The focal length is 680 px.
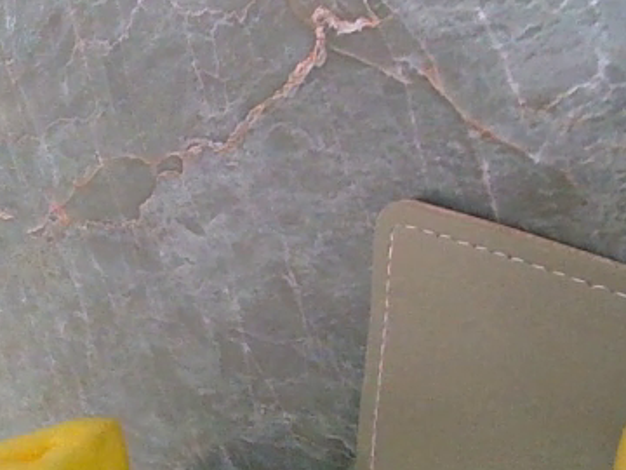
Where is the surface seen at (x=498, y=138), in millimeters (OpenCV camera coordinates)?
(27, -14, 96)

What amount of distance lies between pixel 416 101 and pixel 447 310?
0.110ft

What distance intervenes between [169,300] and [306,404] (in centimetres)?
4.9

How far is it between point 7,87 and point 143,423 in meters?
0.108

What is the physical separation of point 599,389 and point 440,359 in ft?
0.089

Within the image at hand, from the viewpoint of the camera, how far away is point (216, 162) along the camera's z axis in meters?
0.146

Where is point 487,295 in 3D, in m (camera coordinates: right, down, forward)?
(0.027, 0.009, 0.102)

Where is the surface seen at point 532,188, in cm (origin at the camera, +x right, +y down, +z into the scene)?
(3.1, -0.6, 9.4)

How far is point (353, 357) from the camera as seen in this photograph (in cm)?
13.1

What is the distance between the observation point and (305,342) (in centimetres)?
14.0

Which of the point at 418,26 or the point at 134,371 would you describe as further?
the point at 134,371

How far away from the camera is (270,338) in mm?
149

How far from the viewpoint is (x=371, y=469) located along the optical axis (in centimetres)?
13.3

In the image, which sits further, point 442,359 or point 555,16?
point 442,359

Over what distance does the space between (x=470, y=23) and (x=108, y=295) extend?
0.140 meters

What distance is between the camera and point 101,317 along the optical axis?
0.675ft

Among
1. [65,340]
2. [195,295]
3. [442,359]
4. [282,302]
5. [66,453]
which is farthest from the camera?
[65,340]

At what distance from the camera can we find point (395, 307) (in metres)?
0.117

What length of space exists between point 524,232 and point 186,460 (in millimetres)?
130

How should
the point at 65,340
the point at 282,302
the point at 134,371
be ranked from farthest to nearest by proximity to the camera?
the point at 65,340 > the point at 134,371 > the point at 282,302

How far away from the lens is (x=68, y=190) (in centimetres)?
19.9

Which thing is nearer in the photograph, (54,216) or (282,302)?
(282,302)

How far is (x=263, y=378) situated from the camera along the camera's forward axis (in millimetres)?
155
